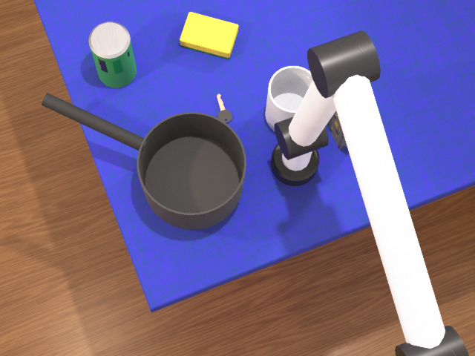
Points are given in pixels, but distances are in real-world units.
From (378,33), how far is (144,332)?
906 millimetres

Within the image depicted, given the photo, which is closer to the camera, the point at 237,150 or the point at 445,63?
the point at 237,150

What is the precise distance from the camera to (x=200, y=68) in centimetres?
154.8

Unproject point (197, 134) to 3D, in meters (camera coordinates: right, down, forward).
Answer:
(-0.066, -0.072, 1.497)

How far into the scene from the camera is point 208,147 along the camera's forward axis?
1.50 meters

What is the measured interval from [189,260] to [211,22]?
417 millimetres

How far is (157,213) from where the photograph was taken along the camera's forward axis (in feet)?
4.72

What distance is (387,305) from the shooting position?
6.861 feet

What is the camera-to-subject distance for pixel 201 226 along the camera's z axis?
1.44 m

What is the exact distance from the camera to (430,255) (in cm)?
213.2

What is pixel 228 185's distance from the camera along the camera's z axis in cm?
147.8

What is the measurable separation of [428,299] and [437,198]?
527 mm

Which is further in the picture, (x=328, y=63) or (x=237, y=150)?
(x=237, y=150)

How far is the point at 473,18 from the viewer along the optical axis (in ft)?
5.21

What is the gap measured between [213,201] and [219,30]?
0.988ft

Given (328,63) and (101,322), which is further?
(101,322)

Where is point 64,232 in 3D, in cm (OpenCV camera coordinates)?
(-41.1, 13.0, 213.3)
